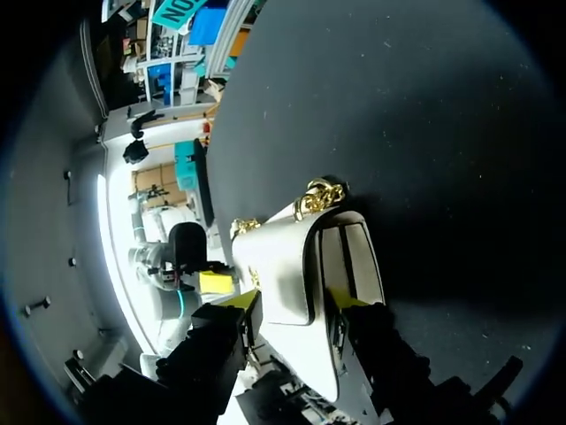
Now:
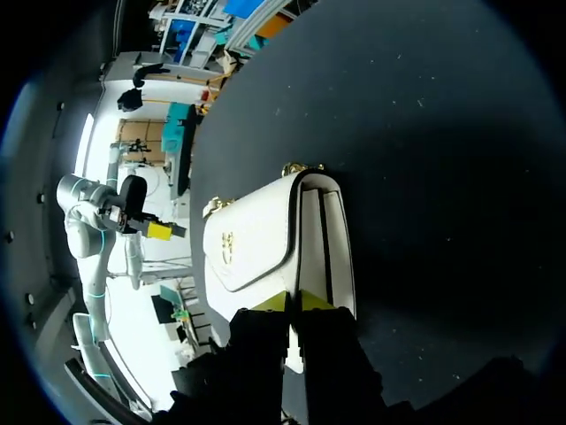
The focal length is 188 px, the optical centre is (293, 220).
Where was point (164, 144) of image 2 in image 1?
[181, 183]
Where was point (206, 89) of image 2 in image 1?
[205, 121]
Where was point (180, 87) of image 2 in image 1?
[179, 126]
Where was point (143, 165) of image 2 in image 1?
[166, 207]
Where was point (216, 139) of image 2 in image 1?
[224, 163]
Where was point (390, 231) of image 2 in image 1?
[415, 196]
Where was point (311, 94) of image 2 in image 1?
[292, 86]
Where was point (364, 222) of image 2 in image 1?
[385, 196]
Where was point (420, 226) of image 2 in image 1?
[446, 179]
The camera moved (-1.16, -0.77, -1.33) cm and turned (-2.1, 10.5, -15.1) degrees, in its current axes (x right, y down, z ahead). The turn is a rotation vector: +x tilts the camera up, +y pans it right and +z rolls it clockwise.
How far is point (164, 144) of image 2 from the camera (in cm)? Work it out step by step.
Same point in image 1: (181, 183)
Lens distortion: too large to triangulate
Depth by eye ≈ 113.2 cm
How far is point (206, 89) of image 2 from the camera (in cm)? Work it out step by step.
Same point in image 1: (205, 121)
Lens distortion: too large to triangulate
Depth by eye ≈ 252.7 cm
